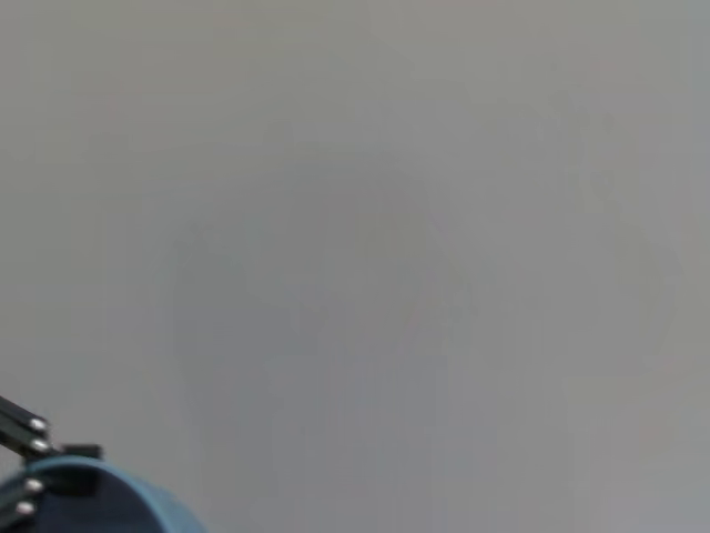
Tell me the distance between the camera and pixel (217, 353). 53.1 cm.
Checking: how far is pixel (245, 313) from my camera right now? 51.5 cm.
I want to know how far pixel (133, 210) is from the camera. 53.5 cm.
Tell me how far into the scene pixel (201, 177) sits, measured from the camera. 50.9 cm.
Depth to pixel (243, 455), please. 53.3 cm.
